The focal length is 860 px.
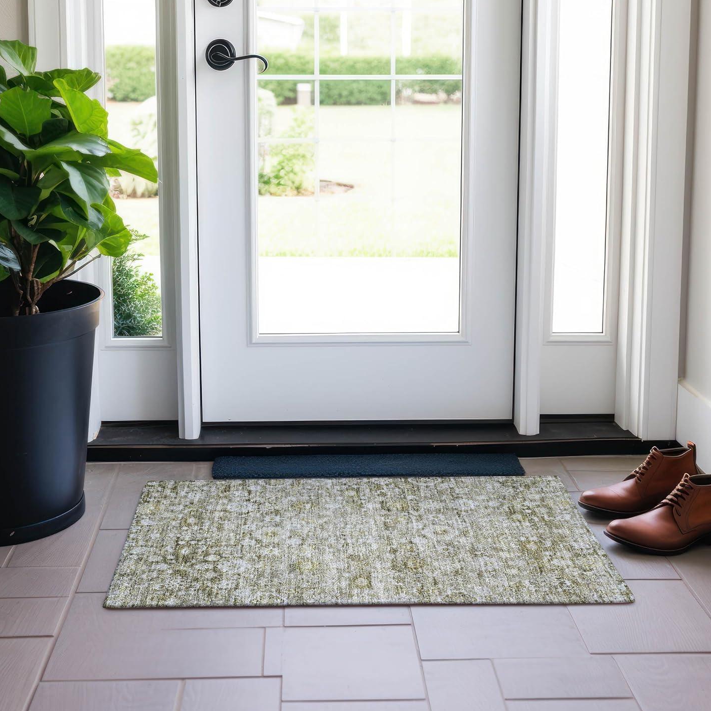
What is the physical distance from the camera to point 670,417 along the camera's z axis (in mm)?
2493

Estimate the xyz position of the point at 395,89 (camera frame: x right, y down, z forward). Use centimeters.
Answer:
(11, -74, 240)

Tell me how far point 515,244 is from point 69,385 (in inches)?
51.0

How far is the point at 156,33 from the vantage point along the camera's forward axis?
236 centimetres

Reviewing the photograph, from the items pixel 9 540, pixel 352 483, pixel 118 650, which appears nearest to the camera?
pixel 118 650

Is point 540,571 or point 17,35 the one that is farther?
point 17,35

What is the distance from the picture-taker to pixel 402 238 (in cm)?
250

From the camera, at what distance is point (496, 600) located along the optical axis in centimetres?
168

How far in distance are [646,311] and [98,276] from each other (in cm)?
156

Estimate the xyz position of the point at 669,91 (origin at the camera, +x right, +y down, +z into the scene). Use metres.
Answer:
(0.85, -0.72, 2.33)

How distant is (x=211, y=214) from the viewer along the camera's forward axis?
2.44 metres

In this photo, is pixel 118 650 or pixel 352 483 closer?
pixel 118 650

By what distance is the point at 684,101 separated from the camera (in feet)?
7.65

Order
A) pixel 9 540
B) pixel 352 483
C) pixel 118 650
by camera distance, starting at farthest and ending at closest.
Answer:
pixel 352 483 > pixel 9 540 > pixel 118 650

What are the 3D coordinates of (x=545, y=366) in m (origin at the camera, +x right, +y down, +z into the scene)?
(0.57, 0.03, 2.60)

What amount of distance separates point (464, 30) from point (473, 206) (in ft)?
1.58

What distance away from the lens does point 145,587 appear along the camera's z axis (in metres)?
1.73

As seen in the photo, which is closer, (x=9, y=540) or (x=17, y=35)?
(x=9, y=540)

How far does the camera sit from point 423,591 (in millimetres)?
1711

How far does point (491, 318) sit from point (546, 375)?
26cm

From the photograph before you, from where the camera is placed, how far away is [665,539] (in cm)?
187

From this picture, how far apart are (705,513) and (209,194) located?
1524mm

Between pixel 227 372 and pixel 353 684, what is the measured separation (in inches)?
50.0
